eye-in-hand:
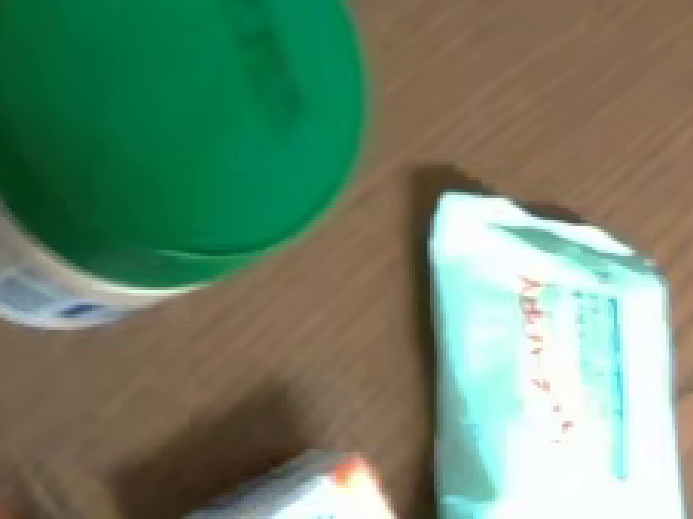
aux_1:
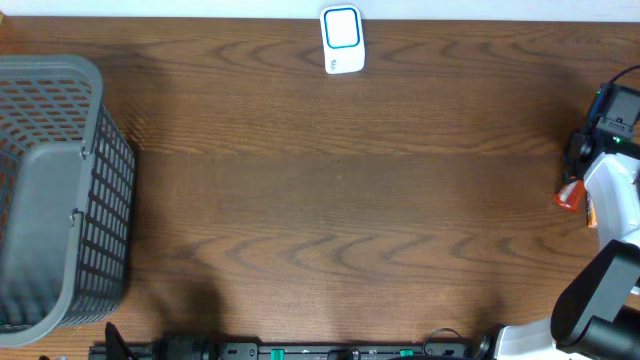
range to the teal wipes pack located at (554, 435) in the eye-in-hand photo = 285 mm
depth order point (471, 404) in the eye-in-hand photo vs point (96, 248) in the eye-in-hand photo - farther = point (471, 404) in the eye-in-hand photo
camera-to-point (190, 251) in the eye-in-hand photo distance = 159 mm
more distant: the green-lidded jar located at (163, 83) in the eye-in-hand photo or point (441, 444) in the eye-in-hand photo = point (441, 444) in the eye-in-hand photo
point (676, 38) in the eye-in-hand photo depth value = 372 mm
